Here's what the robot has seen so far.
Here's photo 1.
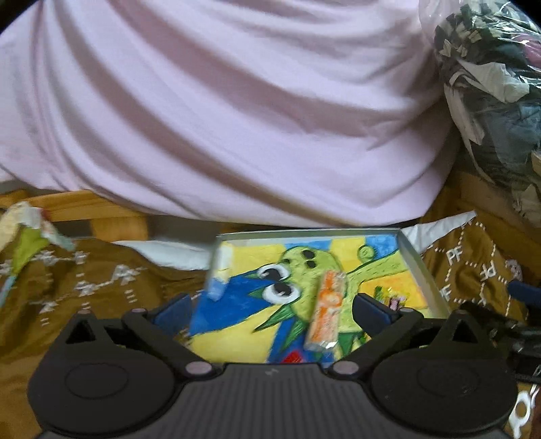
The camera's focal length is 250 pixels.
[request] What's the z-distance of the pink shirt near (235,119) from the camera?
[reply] 39.5 cm
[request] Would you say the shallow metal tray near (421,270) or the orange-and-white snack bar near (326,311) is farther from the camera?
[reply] The shallow metal tray
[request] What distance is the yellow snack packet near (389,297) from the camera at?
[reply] 35.3 cm
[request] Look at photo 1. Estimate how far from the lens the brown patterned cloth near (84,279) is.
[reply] 29.8 cm
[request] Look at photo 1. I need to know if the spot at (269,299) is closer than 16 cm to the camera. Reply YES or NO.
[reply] NO
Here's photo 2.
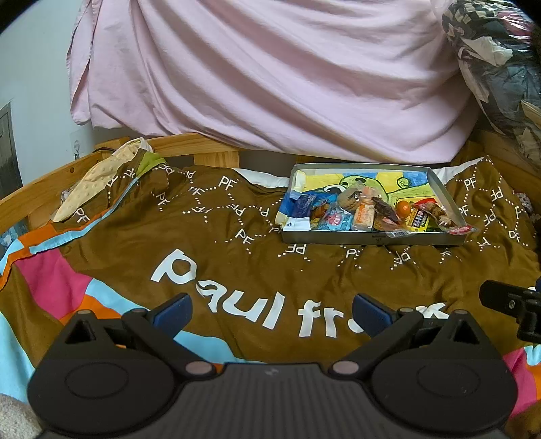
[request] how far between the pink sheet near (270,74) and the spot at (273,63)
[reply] 4.1 cm
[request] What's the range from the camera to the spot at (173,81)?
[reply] 52.6 cm
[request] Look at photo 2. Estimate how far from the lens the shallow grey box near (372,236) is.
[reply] 40.4 cm
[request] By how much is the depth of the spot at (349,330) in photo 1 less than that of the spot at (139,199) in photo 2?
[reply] 7.4 cm
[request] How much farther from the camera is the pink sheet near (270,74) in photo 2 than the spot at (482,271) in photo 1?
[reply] 18.5 cm
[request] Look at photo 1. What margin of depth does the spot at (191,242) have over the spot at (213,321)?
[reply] 15.4 cm
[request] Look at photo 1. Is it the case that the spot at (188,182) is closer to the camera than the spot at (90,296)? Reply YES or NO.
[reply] NO
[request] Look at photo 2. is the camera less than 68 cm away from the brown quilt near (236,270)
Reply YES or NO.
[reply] YES
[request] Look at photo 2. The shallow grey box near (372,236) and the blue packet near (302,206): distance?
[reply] 15.7 cm
